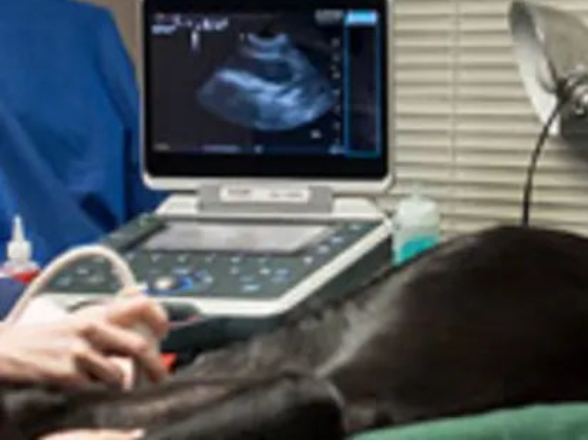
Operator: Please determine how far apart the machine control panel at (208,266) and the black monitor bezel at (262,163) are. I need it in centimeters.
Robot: 28.0 cm
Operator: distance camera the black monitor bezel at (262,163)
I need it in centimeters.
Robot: 235.0 cm
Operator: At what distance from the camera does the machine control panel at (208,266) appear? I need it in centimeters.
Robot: 211.0 cm
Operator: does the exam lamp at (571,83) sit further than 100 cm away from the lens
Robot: yes
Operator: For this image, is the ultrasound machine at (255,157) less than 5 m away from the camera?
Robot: yes
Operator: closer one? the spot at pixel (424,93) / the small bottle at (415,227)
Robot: the small bottle at (415,227)
